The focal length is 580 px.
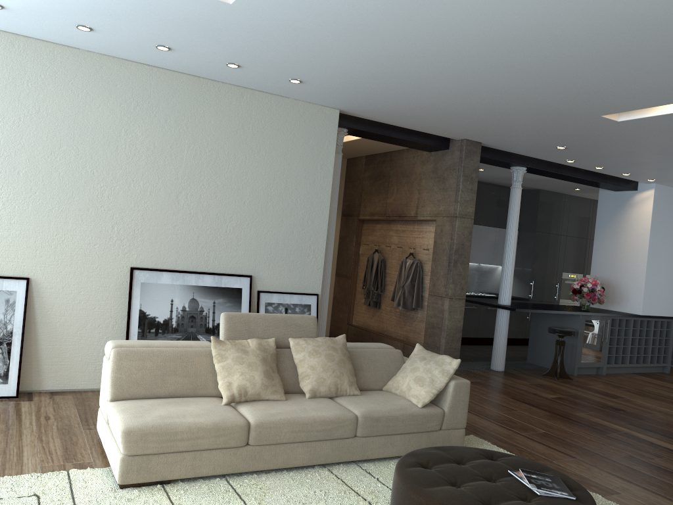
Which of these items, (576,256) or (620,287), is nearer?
(620,287)

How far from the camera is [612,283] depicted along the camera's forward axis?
9547mm

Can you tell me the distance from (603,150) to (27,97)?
20.3 ft

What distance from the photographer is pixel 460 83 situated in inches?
195

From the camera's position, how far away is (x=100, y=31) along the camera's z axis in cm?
456

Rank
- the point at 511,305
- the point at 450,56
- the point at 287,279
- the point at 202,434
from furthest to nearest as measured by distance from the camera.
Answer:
the point at 511,305 → the point at 287,279 → the point at 450,56 → the point at 202,434

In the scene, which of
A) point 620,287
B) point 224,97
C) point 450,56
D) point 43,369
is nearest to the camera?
point 450,56

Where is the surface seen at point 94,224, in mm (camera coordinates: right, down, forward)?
(-2153, -249, 5195)

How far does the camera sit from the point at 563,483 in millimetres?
3129

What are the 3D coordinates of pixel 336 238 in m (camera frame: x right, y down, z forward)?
(0.01, -0.24, 9.72)

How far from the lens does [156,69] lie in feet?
17.6

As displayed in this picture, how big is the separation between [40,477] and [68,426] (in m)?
0.98

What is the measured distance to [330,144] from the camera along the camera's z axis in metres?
6.28

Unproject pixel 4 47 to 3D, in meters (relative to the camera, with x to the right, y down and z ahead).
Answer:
(-2.73, -1.68, 4.78)

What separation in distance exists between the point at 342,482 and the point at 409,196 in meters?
5.02

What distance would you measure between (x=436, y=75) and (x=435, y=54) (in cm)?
52

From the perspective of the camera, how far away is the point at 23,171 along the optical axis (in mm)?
4904

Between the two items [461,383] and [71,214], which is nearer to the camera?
[461,383]

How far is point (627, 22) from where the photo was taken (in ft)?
11.2

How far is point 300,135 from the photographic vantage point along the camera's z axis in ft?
20.0

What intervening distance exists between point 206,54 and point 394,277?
452cm

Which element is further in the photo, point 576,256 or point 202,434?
point 576,256

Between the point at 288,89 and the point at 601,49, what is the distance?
9.47 feet
